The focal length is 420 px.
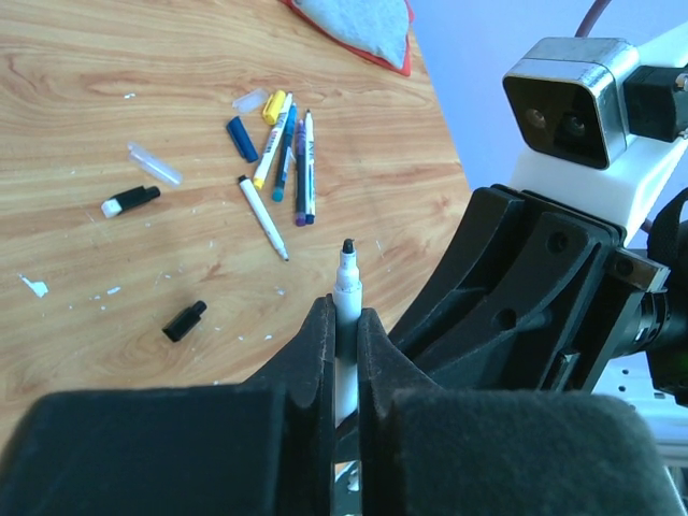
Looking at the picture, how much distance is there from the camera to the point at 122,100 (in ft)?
1.025

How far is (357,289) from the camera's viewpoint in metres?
0.127

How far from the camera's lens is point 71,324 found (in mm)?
255

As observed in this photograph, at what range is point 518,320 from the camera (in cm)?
14.8

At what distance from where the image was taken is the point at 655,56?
13.6 cm

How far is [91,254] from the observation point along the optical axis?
0.273m

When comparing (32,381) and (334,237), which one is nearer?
(32,381)

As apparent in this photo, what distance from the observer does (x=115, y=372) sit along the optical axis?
0.872 feet

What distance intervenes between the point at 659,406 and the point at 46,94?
554 mm

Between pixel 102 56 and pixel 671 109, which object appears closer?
pixel 671 109

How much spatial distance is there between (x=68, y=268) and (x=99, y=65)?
0.515ft

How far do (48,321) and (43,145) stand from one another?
114mm

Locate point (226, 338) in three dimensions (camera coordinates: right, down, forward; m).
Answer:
(-0.097, 0.059, 0.326)

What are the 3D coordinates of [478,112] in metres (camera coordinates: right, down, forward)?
(0.221, -0.258, 0.720)

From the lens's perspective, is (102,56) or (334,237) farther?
(334,237)

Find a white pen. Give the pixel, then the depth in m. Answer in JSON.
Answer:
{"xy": [345, 283], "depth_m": 0.125}

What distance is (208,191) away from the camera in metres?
0.347

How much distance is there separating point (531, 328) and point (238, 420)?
0.144 m
